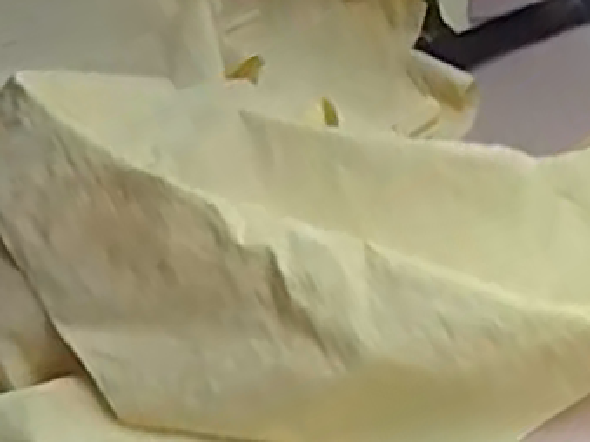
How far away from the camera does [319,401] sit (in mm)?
511

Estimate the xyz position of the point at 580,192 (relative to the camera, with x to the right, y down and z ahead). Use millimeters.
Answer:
(140, -13, 553)

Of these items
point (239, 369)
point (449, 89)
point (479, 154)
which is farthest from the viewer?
point (449, 89)

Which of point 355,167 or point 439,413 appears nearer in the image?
point 439,413

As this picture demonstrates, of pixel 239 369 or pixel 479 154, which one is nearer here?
pixel 239 369

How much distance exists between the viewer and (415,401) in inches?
20.14

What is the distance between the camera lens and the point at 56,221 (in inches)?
19.92

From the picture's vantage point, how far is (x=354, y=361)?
50.4cm

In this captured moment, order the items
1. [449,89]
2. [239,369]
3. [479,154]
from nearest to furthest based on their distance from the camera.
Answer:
1. [239,369]
2. [479,154]
3. [449,89]

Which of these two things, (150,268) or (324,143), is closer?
(150,268)

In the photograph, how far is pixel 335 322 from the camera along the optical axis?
50.0cm

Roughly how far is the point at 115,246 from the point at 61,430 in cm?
7.7

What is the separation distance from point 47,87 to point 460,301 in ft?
0.717

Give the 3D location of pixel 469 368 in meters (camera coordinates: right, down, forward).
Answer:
(0.077, 0.065, 0.507)

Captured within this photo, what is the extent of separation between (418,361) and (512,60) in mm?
307

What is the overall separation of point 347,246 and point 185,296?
7.5 cm

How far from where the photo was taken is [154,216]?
49.7 cm

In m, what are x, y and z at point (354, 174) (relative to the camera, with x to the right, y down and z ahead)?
(0.029, -0.023, 0.567)

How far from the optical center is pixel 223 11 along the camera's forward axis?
0.753 meters

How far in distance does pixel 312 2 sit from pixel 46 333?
13.13 inches

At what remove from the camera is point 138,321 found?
50.9 centimetres

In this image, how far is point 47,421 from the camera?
1.642ft
